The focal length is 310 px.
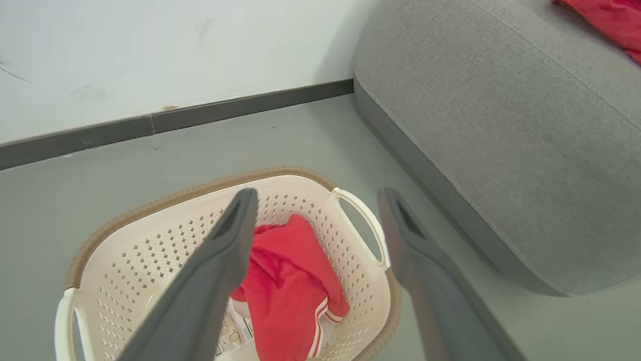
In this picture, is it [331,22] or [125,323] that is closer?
[125,323]

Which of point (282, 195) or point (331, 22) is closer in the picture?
point (282, 195)

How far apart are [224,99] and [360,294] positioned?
0.42 metres

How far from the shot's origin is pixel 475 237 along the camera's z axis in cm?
53.2

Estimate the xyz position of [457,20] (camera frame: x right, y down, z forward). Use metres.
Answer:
(0.192, -0.225, 0.407)

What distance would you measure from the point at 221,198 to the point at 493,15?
0.42 metres

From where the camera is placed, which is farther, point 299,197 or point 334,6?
point 334,6

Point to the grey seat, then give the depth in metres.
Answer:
(523, 120), 0.373 metres

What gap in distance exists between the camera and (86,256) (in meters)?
0.28

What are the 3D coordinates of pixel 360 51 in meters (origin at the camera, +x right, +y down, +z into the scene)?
(0.076, -0.250, 0.573)

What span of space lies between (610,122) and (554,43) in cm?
11.4

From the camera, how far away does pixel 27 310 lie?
14.18 inches

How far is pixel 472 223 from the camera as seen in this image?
50.9 centimetres

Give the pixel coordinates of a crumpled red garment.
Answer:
(287, 294)

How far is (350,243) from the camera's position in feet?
1.25

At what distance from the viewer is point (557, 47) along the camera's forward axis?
347 millimetres

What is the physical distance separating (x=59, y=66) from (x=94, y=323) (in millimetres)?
329

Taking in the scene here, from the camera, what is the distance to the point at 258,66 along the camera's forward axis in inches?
21.70

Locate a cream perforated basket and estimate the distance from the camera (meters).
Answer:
(131, 243), 0.321 meters

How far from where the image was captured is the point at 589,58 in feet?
1.10
